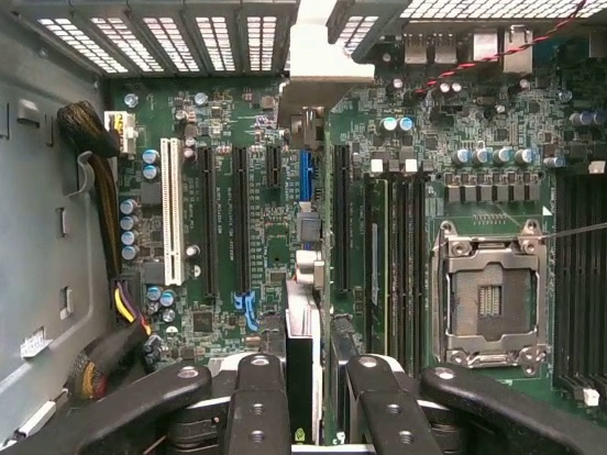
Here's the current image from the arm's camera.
- How wide is the CPU socket, for grasping purposes, in cm? Number only.
= 7.4
- what depth is the CPU socket at
In cm, please. Number only.
= 27.4
